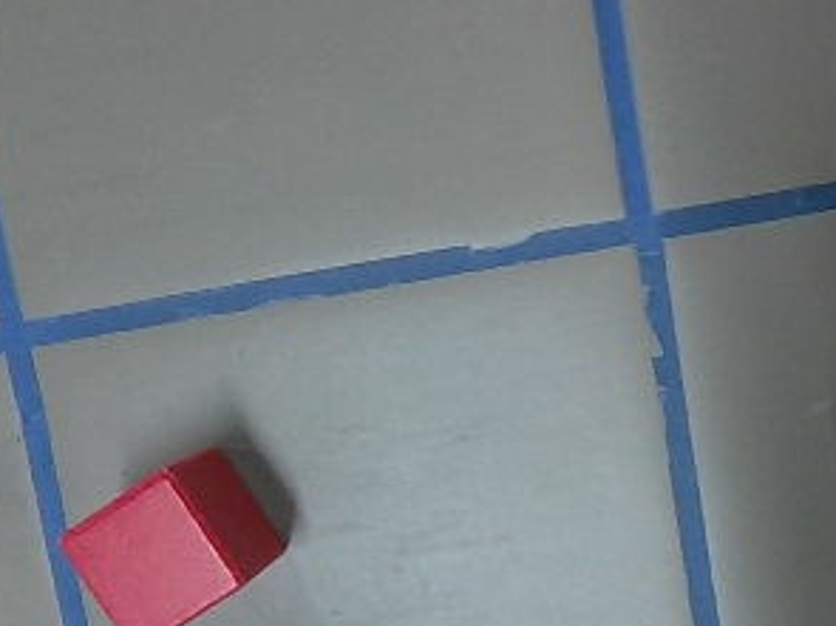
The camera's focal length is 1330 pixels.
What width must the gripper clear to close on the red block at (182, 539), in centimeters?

approximately 6.2 centimeters

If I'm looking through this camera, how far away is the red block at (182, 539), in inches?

approximately 17.6 inches

